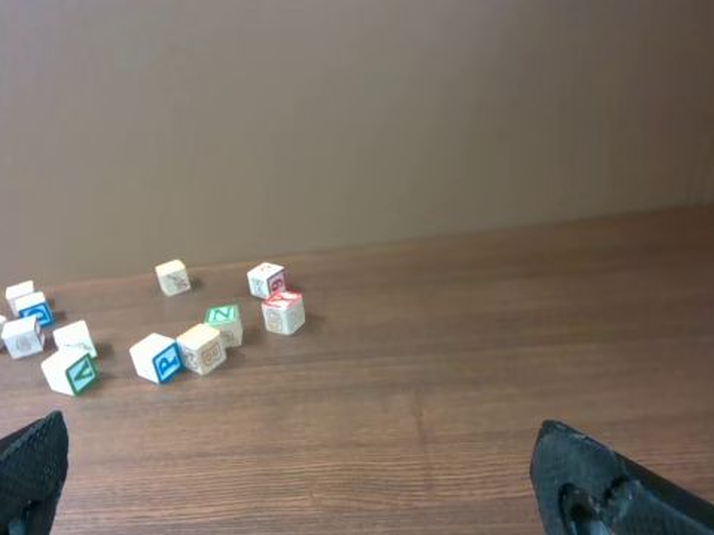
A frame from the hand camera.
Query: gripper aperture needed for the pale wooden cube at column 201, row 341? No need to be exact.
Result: Around 36 mm
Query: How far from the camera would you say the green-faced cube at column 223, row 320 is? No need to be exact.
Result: Around 453 mm
